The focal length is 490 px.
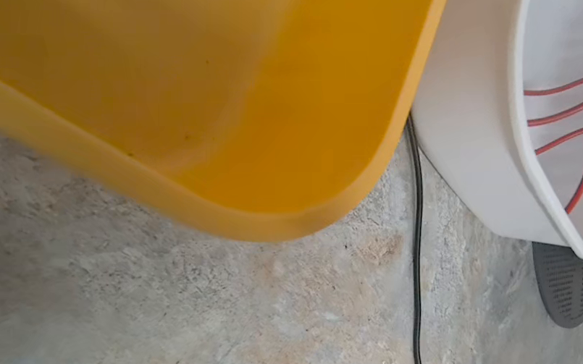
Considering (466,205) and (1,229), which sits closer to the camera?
(1,229)

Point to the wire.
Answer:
(417,328)

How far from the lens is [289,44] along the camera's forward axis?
7.13 inches

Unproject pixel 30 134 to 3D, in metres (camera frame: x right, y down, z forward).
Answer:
(-0.038, -0.006, 0.081)

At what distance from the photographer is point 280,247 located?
191 millimetres

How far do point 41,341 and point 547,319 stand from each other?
35.4 centimetres

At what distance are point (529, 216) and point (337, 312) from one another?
0.108 metres

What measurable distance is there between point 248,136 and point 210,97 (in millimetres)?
17

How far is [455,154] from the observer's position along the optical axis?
0.221 meters

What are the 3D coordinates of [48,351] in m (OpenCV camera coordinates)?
(-0.065, 0.044, 0.140)

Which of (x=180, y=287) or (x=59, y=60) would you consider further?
(x=180, y=287)

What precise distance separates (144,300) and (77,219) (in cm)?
3.0

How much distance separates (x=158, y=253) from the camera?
6.34 inches

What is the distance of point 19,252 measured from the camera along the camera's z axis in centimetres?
13.8

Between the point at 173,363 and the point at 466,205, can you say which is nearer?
the point at 173,363

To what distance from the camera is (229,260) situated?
177mm

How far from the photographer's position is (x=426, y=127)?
0.227 metres

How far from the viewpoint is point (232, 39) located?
176 mm
